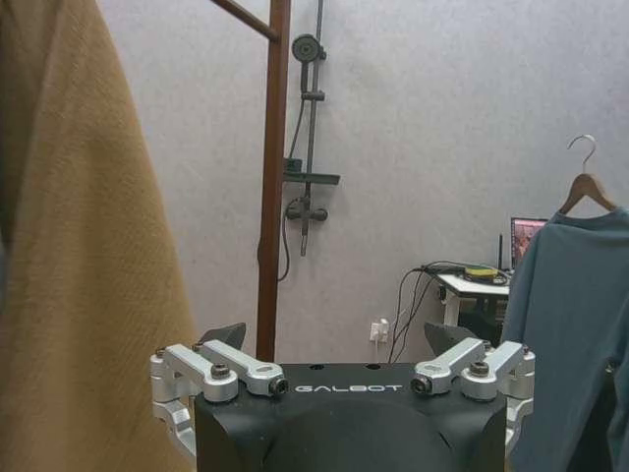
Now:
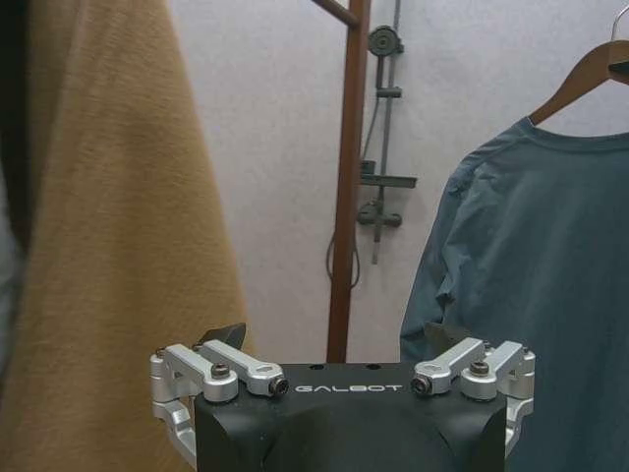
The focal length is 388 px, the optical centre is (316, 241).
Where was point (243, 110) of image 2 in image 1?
[171, 107]
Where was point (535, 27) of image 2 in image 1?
[439, 43]
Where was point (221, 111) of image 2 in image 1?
[149, 108]
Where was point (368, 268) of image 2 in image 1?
[297, 260]
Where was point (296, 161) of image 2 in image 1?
[226, 159]
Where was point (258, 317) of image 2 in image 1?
[192, 311]
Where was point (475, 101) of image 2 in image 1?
[390, 106]
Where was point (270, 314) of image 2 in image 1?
[204, 307]
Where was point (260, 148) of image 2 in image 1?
[190, 146]
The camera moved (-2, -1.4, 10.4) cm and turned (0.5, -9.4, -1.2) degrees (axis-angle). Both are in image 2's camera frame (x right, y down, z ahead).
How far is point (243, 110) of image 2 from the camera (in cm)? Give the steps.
Match in image 1: (171, 107)
Lens distortion: small
Corrected for the turn = (171, 107) rotated by (-0.5, 9.4, 1.2) degrees = (243, 114)
Parallax in y = 114 - 110 = 4 px, too small to triangulate
Depth: about 178.6 cm
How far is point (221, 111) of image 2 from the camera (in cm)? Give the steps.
Match in image 1: (149, 108)
Lens distortion: small
Corrected for the turn = (149, 108) rotated by (-0.5, 9.4, 1.2) degrees = (223, 116)
Parallax in y = 116 - 111 = 5 px, too small to triangulate
Depth: about 180.5 cm
